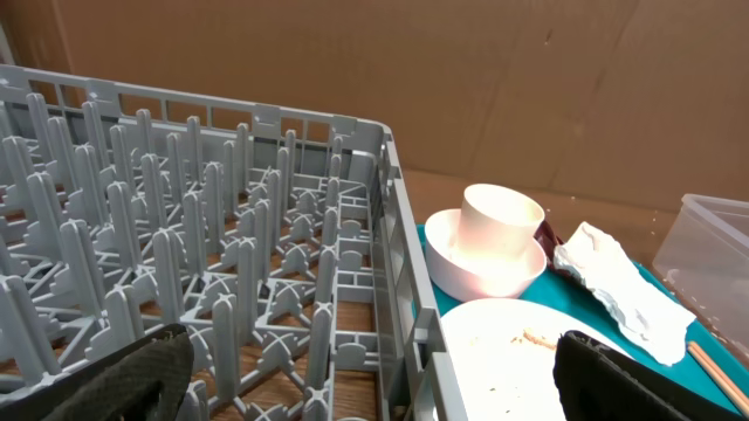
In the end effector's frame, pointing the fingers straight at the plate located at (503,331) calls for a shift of 11.0 cm to the right and 16.3 cm down.
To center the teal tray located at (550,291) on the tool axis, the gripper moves 18.4 cm to the right and 17.8 cm down.
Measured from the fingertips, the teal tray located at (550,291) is 35.7 cm away.
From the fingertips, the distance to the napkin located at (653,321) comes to 37.3 cm.
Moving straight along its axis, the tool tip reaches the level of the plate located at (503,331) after 17.5 cm.
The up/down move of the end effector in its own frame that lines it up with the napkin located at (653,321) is 17.5 cm down.
